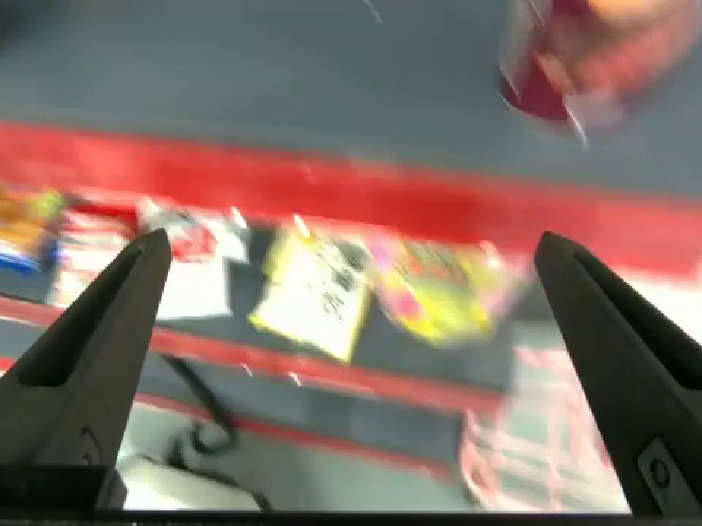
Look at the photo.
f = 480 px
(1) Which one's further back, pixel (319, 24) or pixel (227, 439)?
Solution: pixel (227, 439)
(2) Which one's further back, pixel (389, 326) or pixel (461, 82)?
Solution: pixel (389, 326)
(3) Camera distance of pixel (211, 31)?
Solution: about 281 mm
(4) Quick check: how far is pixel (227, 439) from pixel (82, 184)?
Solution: about 869 mm
